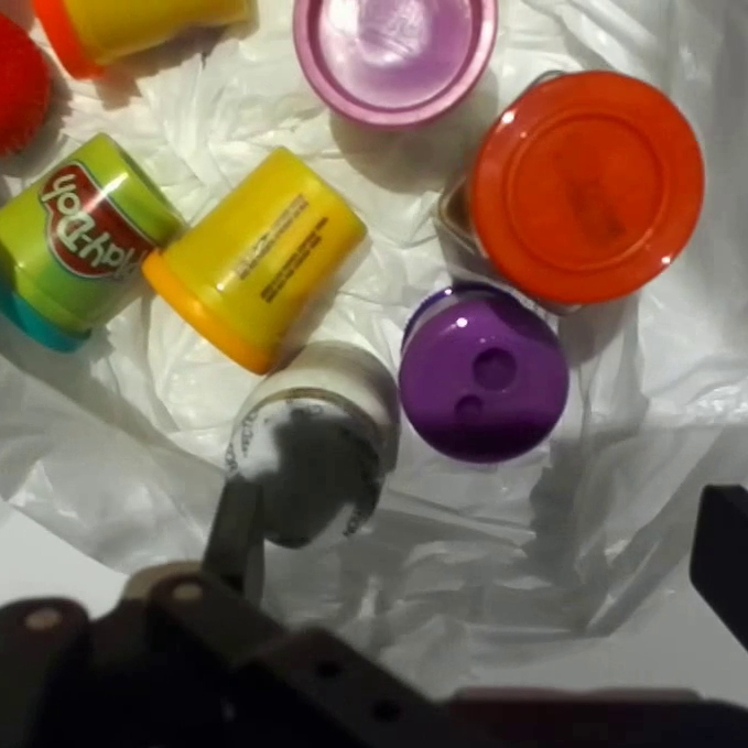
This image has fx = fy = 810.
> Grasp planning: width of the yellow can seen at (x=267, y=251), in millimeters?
My estimate is 40 millimeters.
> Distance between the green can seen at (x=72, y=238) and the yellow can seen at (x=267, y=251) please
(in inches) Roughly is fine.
They're about 2 inches apart.
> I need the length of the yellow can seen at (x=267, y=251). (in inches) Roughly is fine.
Estimated 2 inches.
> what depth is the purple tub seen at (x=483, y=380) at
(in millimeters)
I'd say 217 millimeters.
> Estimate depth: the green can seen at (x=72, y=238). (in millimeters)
About 237 millimeters.
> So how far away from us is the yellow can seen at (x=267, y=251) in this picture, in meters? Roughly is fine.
That's 0.23 meters.
